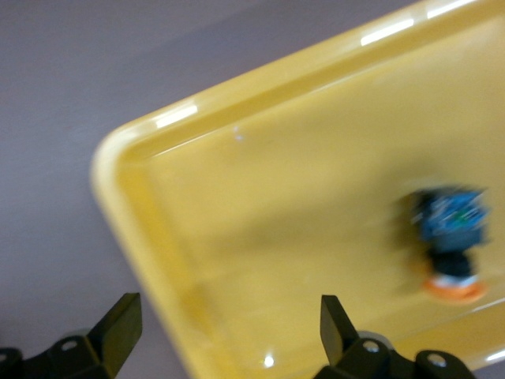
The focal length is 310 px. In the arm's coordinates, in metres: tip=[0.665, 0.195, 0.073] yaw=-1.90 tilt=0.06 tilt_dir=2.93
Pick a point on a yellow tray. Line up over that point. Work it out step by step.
Yellow tray: pixel (261, 197)
Going straight down, the gripper lands at: (238, 249)
Error right in the image ≈ 0.018 m
Error up in the image ≈ 0.041 m
Image right, in the arm's axes = (cos(yaw), sin(yaw)) = (cos(-1.90), sin(-1.90)) = (-0.323, -0.946)
Image up, in the arm's axes = (-sin(yaw), cos(yaw)) = (0.946, -0.323)
Move = error right * image right + error up * image up = 0.018 * (-0.323, -0.946) + 0.041 * (0.946, -0.323) = (0.033, -0.030) m
New position = tip + move = (0.665, 0.195) + (0.033, -0.030) = (0.698, 0.165) m
Distance to move = sqrt(0.033^2 + (-0.030)^2) = 0.045 m
Lined up before moving (within 0.02 m)? 0.045 >= 0.02, so no
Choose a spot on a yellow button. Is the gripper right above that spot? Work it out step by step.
Yellow button: pixel (450, 238)
Going straight down, the gripper lands at: (238, 249)
Error right in the image ≈ 0.149 m
Error up in the image ≈ 0.015 m
Image right, in the arm's axes = (cos(yaw), sin(yaw)) = (cos(-1.90), sin(-1.90)) = (-0.323, -0.946)
Image up, in the arm's axes = (-sin(yaw), cos(yaw)) = (0.946, -0.323)
Move = error right * image right + error up * image up = 0.149 * (-0.323, -0.946) + 0.015 * (0.946, -0.323) = (-0.034, -0.146) m
New position = tip + move = (0.665, 0.195) + (-0.034, -0.146) = (0.631, 0.049) m
Distance to move = sqrt((-0.034)^2 + (-0.146)^2) = 0.150 m
Lined up (within 0.02 m)? 0.150 >= 0.02, so no
